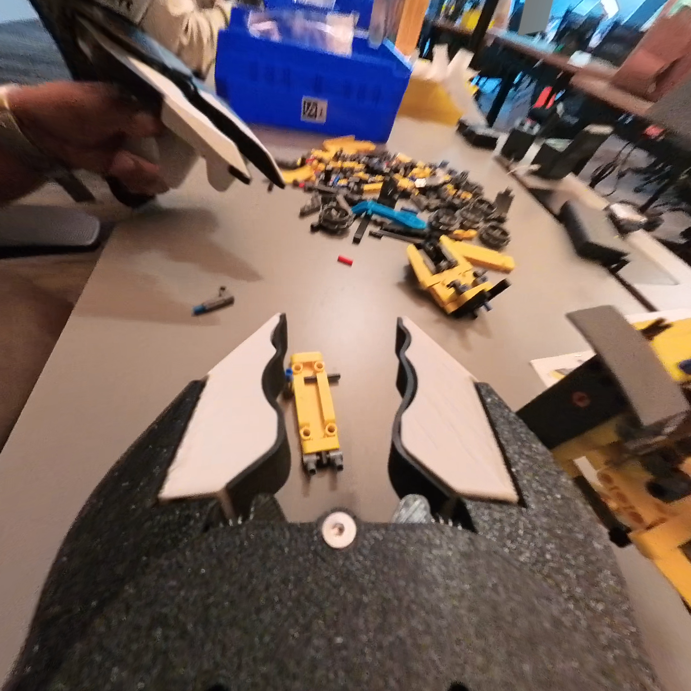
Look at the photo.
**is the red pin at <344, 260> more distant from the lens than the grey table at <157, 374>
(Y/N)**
Y

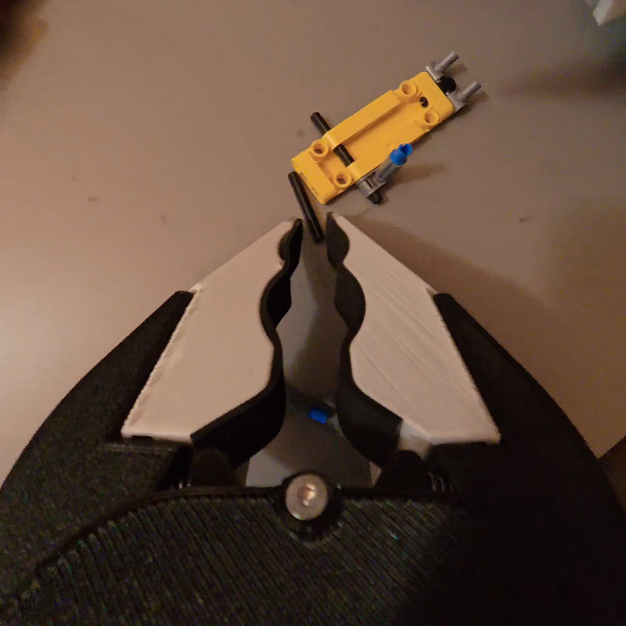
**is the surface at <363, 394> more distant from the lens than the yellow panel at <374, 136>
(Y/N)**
N

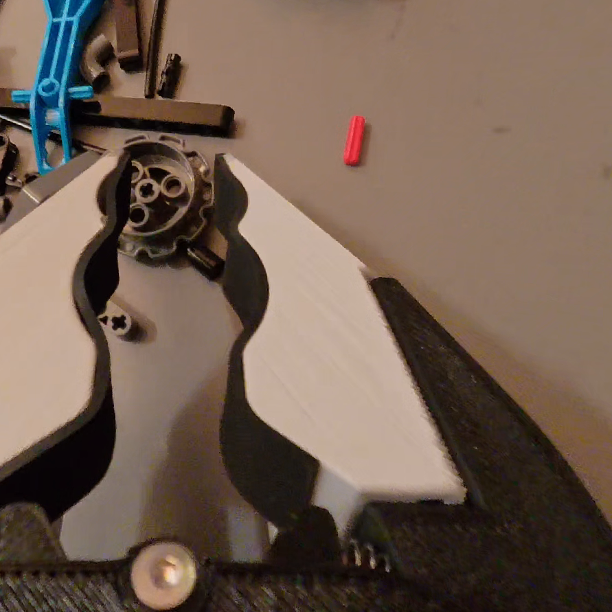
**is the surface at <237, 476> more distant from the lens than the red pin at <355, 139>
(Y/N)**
N

